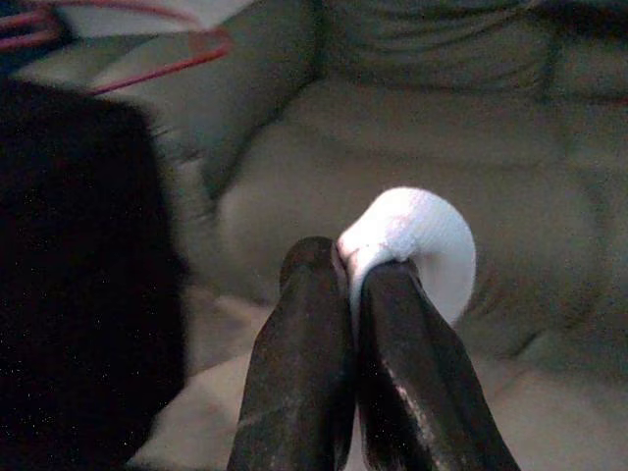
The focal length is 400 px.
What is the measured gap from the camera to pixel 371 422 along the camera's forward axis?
6.5cm

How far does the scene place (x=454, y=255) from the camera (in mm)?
94

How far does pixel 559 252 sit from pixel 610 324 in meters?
0.124

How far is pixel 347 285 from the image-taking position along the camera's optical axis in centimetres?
7.7

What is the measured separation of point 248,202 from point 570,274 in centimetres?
43.5

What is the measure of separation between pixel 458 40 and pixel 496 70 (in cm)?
10.0

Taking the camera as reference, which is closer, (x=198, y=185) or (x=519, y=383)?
(x=198, y=185)

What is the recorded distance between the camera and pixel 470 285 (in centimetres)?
10.2

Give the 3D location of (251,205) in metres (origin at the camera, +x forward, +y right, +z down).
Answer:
(0.591, -0.100, -0.043)

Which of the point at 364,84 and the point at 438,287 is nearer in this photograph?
the point at 438,287

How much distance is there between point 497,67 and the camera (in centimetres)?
83.7

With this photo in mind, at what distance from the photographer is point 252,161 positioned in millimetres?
629

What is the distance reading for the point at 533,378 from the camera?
823 millimetres

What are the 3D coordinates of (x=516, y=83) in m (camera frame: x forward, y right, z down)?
(0.849, 0.415, -0.319)

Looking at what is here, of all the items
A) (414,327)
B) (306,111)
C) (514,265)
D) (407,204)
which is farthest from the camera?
(306,111)

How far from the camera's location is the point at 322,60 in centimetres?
88.9

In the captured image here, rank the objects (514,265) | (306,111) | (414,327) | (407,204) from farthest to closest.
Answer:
(306,111), (514,265), (407,204), (414,327)

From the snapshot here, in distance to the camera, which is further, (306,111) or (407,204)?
(306,111)

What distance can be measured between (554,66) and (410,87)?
1.010 feet

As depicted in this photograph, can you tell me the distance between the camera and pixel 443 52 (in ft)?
2.716

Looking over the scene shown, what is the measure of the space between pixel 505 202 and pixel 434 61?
16.93 inches

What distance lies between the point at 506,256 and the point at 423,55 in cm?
51.5

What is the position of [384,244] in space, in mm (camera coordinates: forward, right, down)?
(79, 13, 2)
